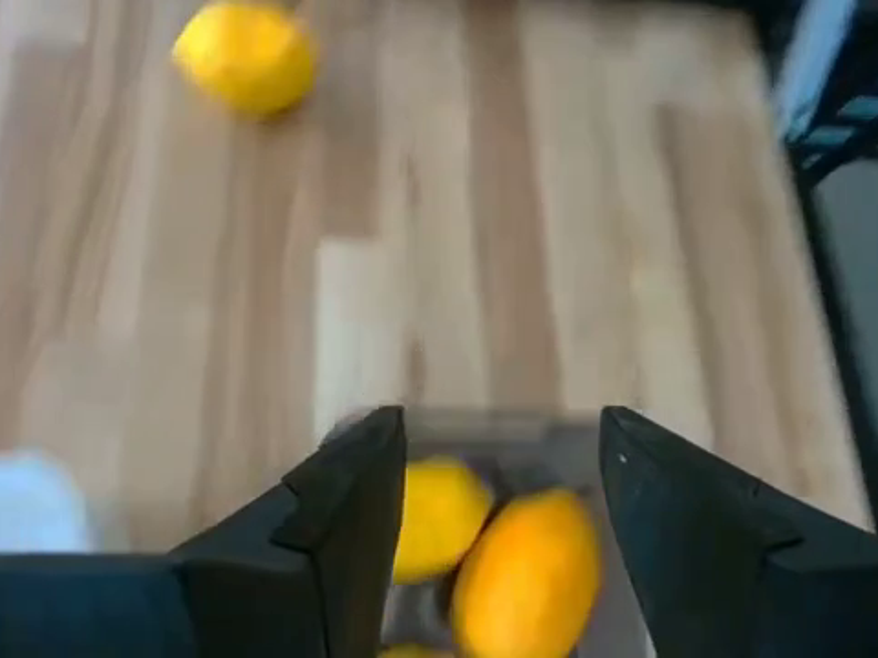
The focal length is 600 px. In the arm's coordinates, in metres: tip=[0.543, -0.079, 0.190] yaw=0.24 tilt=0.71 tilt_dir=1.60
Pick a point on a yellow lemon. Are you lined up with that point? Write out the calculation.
Yellow lemon: pixel (445, 492)
Going straight down, the gripper lands at: (419, 499)
Gap right in the picture ≈ 0.011 m
Gap up in the picture ≈ 0.003 m
Picture right, in the arm's axes = (cos(yaw), sin(yaw)) = (cos(0.24), sin(0.24)) = (0.971, 0.238)
Picture up, in the arm's axes = (-sin(yaw), cos(yaw)) = (-0.238, 0.971)
Move = gap right × picture right + gap up × picture up = 0.011 × (0.971, 0.238) + 0.003 × (-0.238, 0.971) = (0.010, 0.006) m
Goal = tip + move = (0.543, -0.079) + (0.010, 0.006) = (0.553, -0.073) m
Length of the move = √(0.010² + 0.006²) = 0.012 m
Lined up (within 0.02 m)? 0.012 < 0.02, so yes
